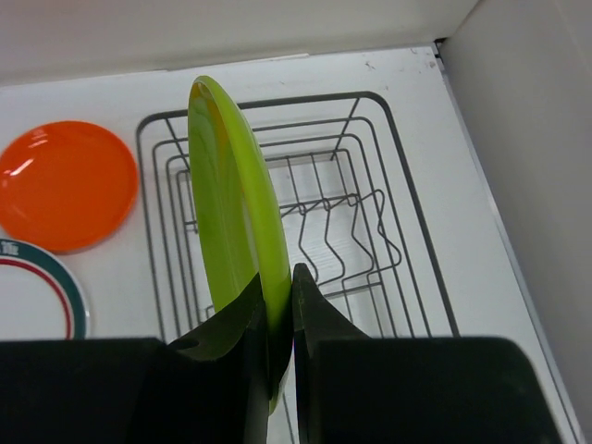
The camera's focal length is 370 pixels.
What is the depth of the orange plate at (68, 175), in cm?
42.4
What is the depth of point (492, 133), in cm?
52.3
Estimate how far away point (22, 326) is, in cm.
36.4
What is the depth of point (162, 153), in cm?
43.8
